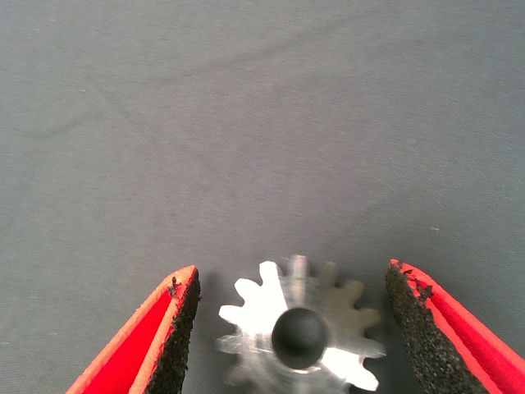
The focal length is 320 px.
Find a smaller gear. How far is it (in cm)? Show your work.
Pixel: (299, 333)
Edge pixels: (235, 324), (372, 324)
Span in the image = 372 - 235 = 137 px
Physical span ≈ 3.8 cm
Depth = focal length · physical span / span in the image = 320 · 3.8 / 137 = 8.9 cm
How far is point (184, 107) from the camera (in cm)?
12.1
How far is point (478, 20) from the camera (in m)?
0.117
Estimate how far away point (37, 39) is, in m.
0.132
